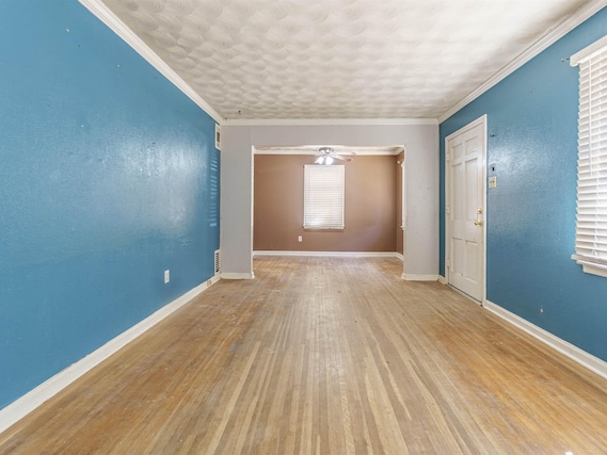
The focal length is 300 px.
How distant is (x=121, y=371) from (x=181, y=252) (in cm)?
158

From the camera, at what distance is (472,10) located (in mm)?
2085

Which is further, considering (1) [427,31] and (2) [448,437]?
(1) [427,31]

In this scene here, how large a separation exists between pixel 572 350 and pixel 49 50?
3.81 metres

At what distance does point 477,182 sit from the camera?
3494 mm

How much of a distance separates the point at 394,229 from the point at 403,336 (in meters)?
5.07

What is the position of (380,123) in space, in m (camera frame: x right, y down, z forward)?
(1.18, -1.59, 4.56)

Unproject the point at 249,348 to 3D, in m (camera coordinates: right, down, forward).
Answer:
(-0.41, 0.93, 2.32)

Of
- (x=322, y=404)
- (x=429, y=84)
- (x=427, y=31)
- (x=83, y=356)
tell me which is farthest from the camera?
(x=429, y=84)

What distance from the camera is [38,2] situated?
165 cm

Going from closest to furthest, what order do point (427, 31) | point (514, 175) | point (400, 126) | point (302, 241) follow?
point (427, 31) → point (514, 175) → point (400, 126) → point (302, 241)

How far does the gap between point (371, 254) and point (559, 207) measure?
5.18m

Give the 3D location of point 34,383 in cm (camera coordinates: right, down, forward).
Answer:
(-140, 82, 163)

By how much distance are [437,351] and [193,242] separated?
2913 mm

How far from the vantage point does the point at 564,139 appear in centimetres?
216

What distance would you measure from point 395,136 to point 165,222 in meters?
3.45

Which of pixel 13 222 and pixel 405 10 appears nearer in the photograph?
pixel 13 222

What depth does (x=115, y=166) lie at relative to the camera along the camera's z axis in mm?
2267

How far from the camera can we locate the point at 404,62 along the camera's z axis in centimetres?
283

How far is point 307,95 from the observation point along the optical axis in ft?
12.0

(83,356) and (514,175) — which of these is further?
(514,175)

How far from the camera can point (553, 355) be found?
2126 mm

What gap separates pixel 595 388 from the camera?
1.71m
